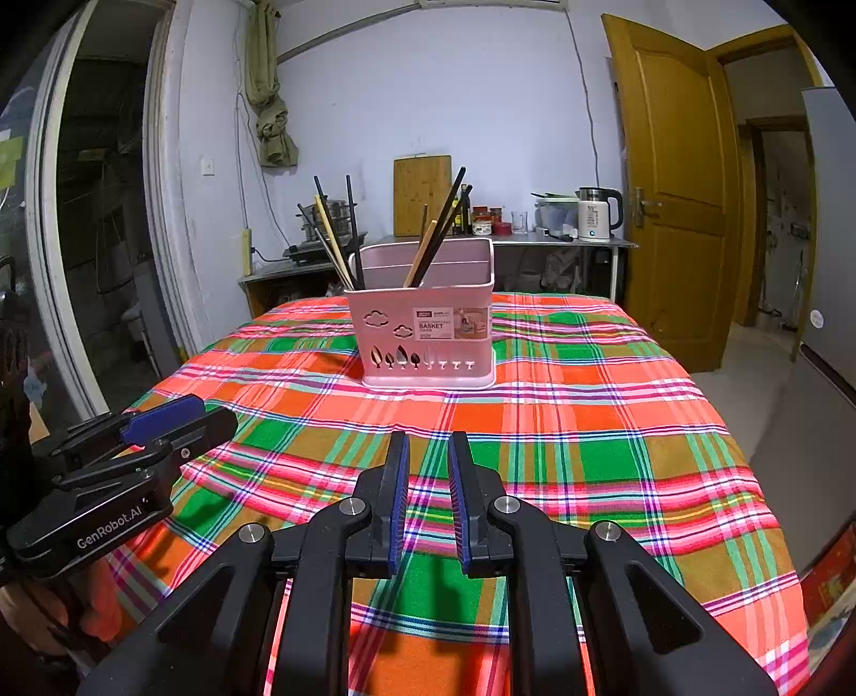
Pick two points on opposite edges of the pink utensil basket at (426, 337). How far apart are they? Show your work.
Physical span ≈ 13.8 cm
Edges: (351, 315), (490, 313)
Span in pixels = √((490 − 351)² + (315 − 313)²) = 139 px
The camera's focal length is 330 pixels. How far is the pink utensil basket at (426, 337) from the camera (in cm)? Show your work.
Distance = focal length × physical span / span in pixels = 330 × 13.8 / 139 = 32.8 cm
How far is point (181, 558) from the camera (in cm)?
15.7
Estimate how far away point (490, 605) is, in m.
0.138
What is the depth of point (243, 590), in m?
0.047
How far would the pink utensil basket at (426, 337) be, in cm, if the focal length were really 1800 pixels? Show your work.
Distance = focal length × physical span / span in pixels = 1800 × 13.8 / 139 = 178.7 cm
